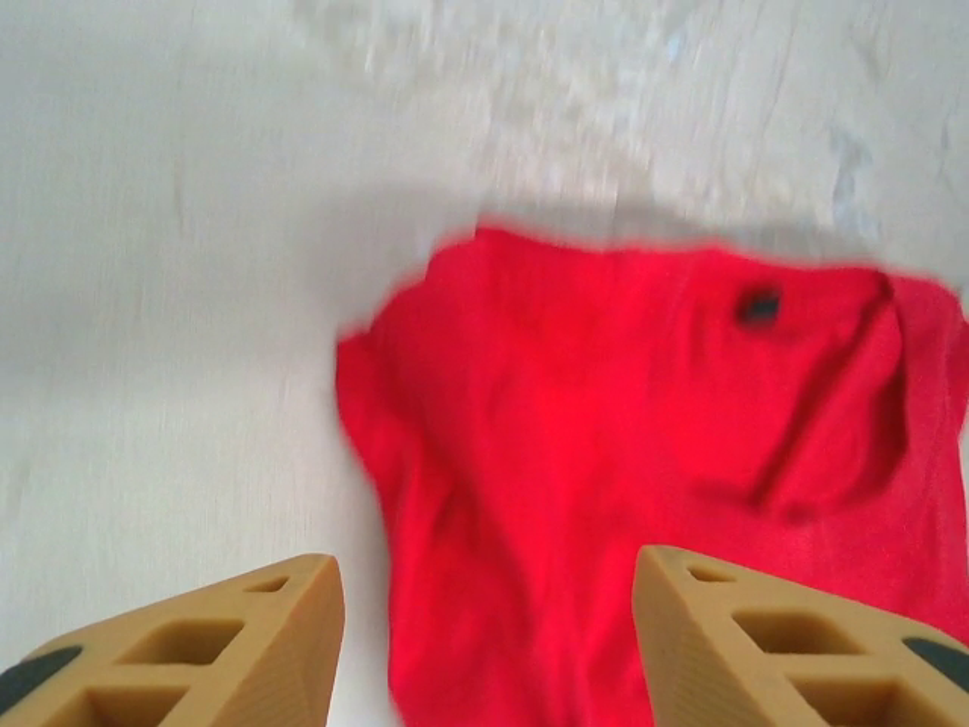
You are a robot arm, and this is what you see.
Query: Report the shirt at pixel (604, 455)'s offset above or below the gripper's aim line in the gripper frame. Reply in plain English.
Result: In the end effector's frame, the vertical correction needed to align with the shirt at pixel (604, 455) is 4.7 cm down.
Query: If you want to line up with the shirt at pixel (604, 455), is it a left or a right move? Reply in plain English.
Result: To bring the tool in line with the shirt at pixel (604, 455), nudge it right.
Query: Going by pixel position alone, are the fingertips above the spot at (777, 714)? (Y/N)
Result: Y.
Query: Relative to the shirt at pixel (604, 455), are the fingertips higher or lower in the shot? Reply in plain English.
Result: In the shot, the fingertips appear lower than the shirt at pixel (604, 455).
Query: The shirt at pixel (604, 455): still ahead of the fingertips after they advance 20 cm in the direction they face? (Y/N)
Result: N
